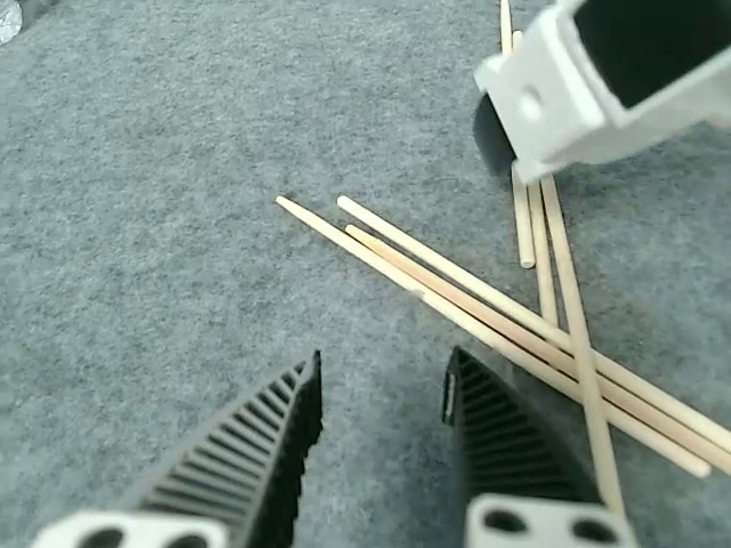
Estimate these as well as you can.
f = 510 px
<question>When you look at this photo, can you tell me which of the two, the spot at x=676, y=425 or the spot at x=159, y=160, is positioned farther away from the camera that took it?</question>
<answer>spot at x=159, y=160</answer>
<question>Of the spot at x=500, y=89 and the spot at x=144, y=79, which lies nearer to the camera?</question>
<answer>spot at x=500, y=89</answer>
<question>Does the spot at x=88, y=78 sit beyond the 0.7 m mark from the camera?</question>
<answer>no</answer>
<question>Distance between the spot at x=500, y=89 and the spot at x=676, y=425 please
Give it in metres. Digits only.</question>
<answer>0.122</answer>
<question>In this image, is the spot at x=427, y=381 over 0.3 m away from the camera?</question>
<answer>no</answer>
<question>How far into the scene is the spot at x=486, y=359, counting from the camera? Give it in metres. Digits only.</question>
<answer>0.193</answer>
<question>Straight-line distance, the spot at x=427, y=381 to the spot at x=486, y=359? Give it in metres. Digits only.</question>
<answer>0.024</answer>
